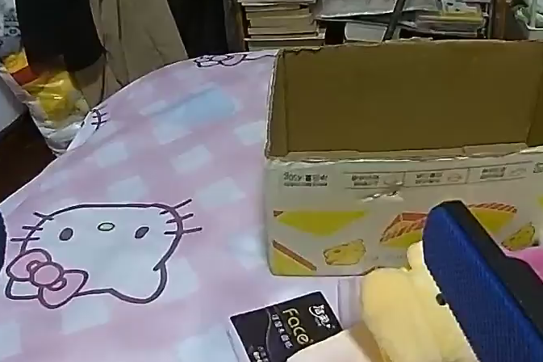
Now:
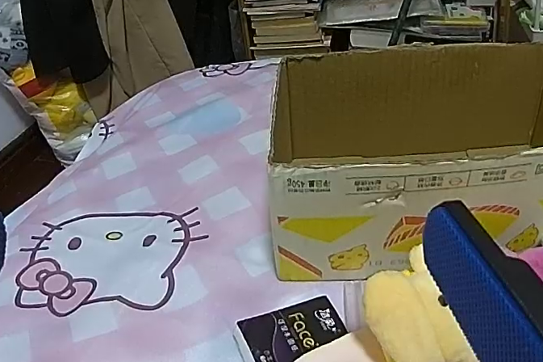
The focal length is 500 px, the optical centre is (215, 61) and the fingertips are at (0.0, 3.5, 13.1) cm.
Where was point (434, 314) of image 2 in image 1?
[431, 312]
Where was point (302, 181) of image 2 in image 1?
[300, 175]
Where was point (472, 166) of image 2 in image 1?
[471, 164]
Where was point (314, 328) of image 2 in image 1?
[308, 324]
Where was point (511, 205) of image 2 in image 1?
[509, 203]
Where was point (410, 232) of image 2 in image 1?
[406, 228]
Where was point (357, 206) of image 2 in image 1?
[354, 201]
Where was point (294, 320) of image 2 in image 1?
[288, 316]
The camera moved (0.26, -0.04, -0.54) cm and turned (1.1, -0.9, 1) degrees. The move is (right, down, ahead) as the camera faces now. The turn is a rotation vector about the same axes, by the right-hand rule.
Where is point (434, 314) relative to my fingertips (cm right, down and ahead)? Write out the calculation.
Same point in image 1: (431, 312)
Lens distortion: noticeable, but triangulation still works here
Corrected for the turn = (431, 312) rotated by (-1.1, 0.9, -1) degrees = (447, 322)
Disparity in x = 447 - 434 = 13 px
Pixels from centre = 447 - 215 = 232 px
Depth = (focal length × move right - pixels from centre × move ahead) / disparity = (500 × 0.26 - 232 × (-0.54)) / 13 = (130 - (-125.28)) / 13 = 255.28 / 13 = 19.6 cm
Right of the camera ≈ 10.3 cm
Down from the camera ≈ 11.8 cm
Offset = (right, down, depth) - fingertips = (10.3, 11.8, 19.6) - (0.0, 3.5, 13.1) = (10.3, 8.3, 6.5) cm
Would the fingertips close on that exact spot? no
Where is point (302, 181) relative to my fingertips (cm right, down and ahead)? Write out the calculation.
Same point in image 1: (300, 175)
Lens distortion: small
Corrected for the turn = (300, 175) rotated by (-1.1, 0.9, -1) degrees = (311, 184)
Disparity in x = 311 - 302 = 9 px, too small to triangulate
Depth by eye ≈ 28.0 cm
Right of the camera ≈ 5.1 cm
Down from the camera ≈ 6.9 cm
Offset = (right, down, depth) - fingertips = (5.1, 6.9, 28.0) - (0.0, 3.5, 13.1) = (5.1, 3.4, 14.9) cm
Would the fingertips close on that exact spot? no
